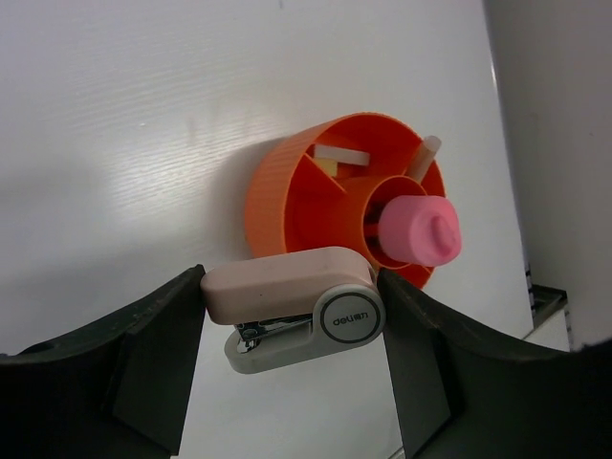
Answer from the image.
### From the camera, how far is the spot at pixel 374,426? I need it in mm. Reply in plain English.
Roughly 408 millimeters.

### Give me the depth of the spot at pixel 594,104. I need it in mm. Reply in plain English.
The camera is 444 millimeters from the spot at pixel 594,104.

### hey which is further back, the spot at pixel 238,234 or the spot at pixel 155,359
Reply in plain English.
I think the spot at pixel 238,234.

### what depth is the spot at pixel 211,139 at
I need it in mm. Reply in plain English.
The spot at pixel 211,139 sits about 295 millimeters away.

### The spot at pixel 168,102 and the spot at pixel 155,359: distance? I need it in mm. Reply in plain English.
Just about 233 millimeters.

### How far is the spot at pixel 329,171 from the spot at pixel 211,139? I need it in mm. Reply in plain English.
96 millimeters or so.

